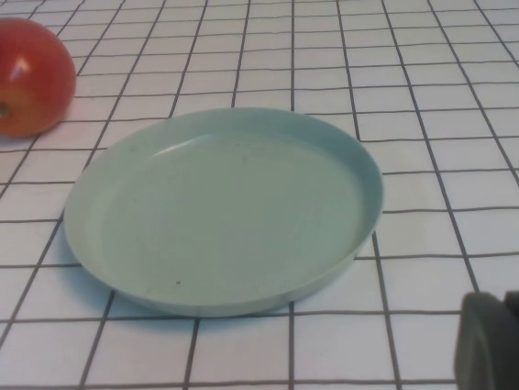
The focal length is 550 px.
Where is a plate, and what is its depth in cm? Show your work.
Location: (226, 211)
Edges: (64, 218), (381, 207)
Apparent size = sqrt((381 - 64)^2 + (218 - 207)^2) = 317 px
Actual size ≈ 18.6 cm
Depth = focal length * actual size / apparent size = 550 * 18.6 / 317 = 32.3 cm
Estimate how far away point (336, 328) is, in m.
0.281
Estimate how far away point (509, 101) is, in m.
0.452
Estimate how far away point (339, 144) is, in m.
0.380
